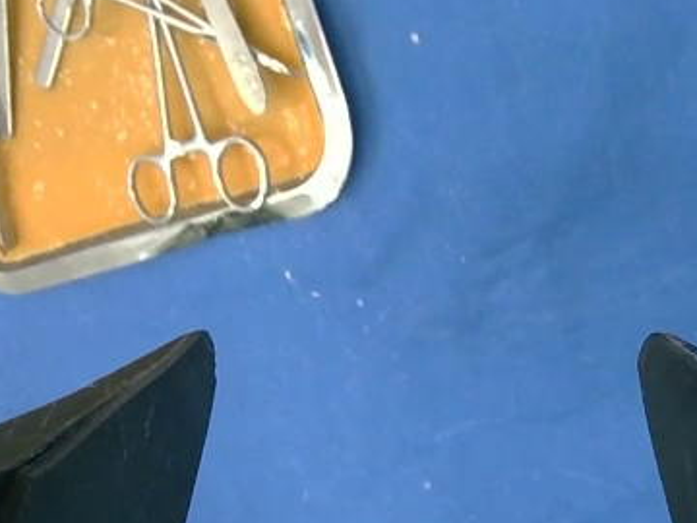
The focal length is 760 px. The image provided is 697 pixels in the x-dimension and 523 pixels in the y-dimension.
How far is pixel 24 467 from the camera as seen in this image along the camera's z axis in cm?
8.7

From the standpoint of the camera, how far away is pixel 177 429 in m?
0.13

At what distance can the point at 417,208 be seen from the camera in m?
0.30

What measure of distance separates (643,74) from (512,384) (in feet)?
0.43

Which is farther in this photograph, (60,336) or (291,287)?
(60,336)

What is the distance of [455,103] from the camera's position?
0.919 ft

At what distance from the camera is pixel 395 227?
1.008ft

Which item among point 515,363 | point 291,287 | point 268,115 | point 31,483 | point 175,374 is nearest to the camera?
point 31,483

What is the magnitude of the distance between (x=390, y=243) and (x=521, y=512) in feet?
0.41

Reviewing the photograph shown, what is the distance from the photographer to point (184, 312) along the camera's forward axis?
37.8 cm

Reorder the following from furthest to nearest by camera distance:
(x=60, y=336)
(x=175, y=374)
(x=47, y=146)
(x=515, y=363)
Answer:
(x=60, y=336)
(x=47, y=146)
(x=515, y=363)
(x=175, y=374)

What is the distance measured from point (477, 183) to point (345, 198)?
0.191 feet

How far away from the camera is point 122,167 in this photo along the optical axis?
367 mm

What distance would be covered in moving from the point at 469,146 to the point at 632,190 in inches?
2.44

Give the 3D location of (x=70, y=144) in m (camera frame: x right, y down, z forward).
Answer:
(-0.132, -0.056, 0.380)

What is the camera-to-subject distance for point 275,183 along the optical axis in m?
0.33

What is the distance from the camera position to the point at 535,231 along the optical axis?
0.28 m

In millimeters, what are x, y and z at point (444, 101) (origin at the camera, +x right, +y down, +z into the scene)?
(36, -60, 282)

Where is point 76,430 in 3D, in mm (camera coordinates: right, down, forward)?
(-34, 21, 99)

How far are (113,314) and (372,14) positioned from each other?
0.691ft

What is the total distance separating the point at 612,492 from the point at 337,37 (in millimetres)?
208

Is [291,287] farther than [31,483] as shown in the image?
Yes

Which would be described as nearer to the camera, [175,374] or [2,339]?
[175,374]
